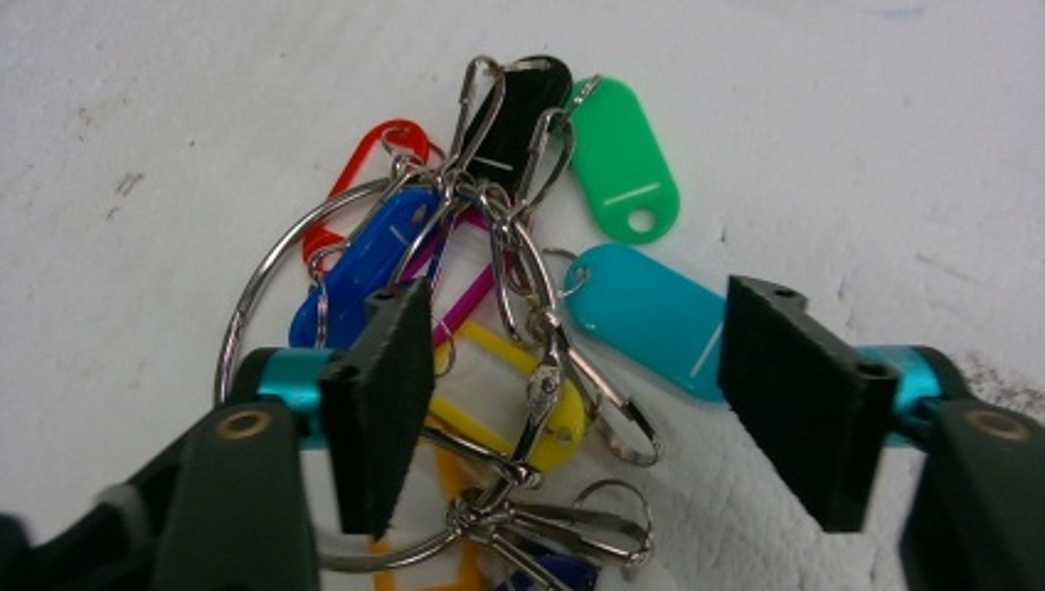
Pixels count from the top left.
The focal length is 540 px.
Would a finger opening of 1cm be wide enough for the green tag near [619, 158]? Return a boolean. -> False
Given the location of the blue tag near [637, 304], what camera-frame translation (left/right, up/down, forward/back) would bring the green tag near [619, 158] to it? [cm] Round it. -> Right by 0cm, then down by 4cm, then back by 1cm
